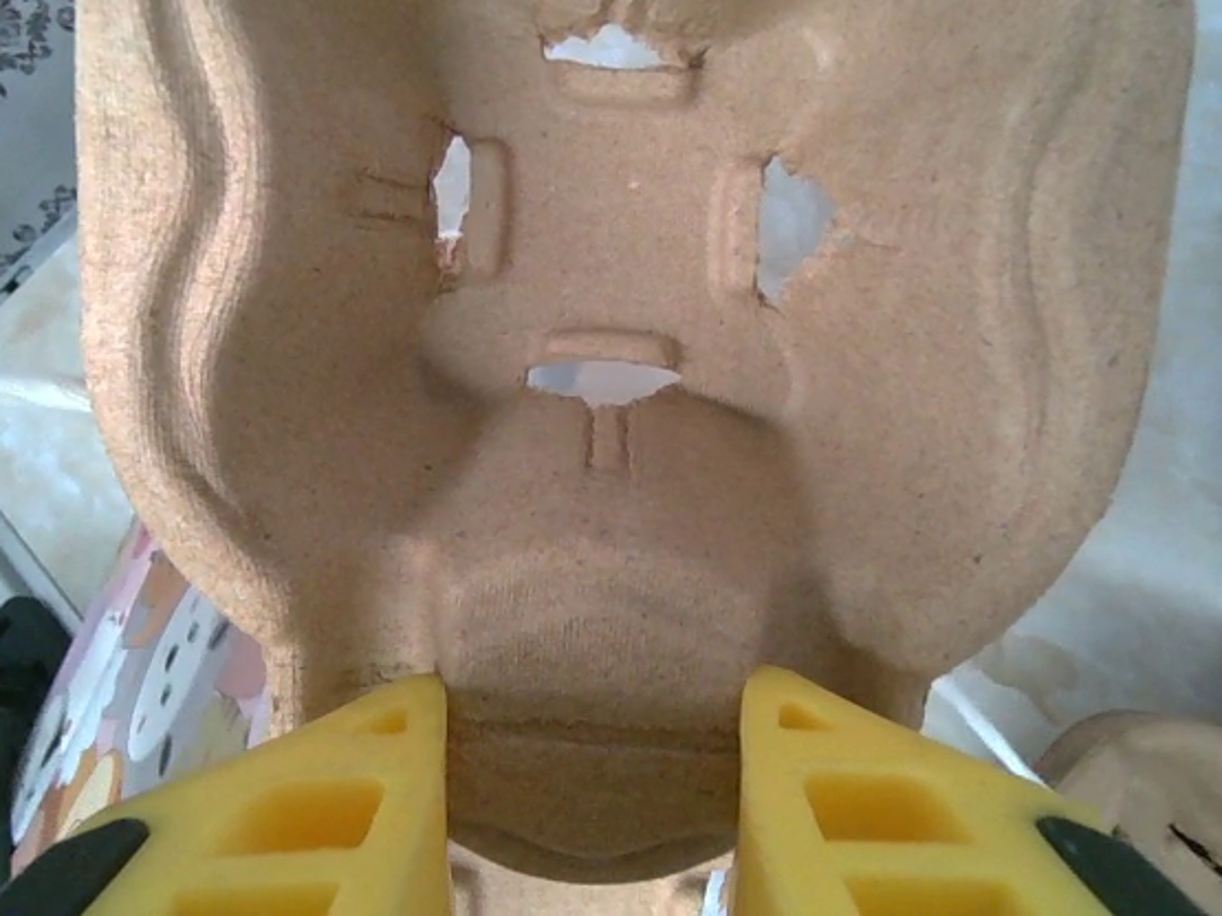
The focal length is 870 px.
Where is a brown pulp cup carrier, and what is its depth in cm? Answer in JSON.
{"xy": [633, 298], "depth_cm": 11.8}
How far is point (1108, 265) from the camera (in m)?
0.081
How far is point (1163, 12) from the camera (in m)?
0.078
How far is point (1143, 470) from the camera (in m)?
0.359
